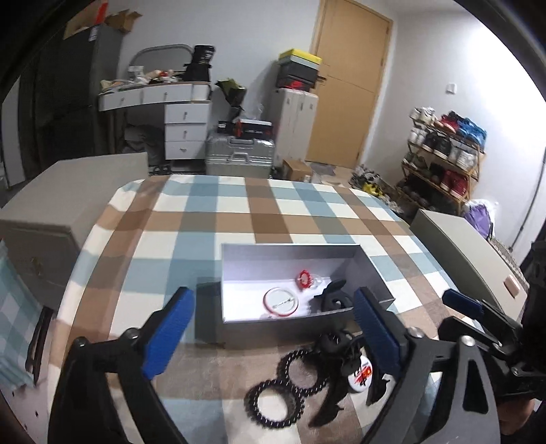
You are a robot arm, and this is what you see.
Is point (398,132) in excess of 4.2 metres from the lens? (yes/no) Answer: No
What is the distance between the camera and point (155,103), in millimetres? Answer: 1131 millimetres
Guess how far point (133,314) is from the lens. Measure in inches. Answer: 7.4 inches
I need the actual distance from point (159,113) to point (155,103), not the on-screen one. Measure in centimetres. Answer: 42.7 centimetres
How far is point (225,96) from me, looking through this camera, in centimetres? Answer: 149.6 centimetres
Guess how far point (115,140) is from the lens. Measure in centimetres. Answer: 134.3 centimetres
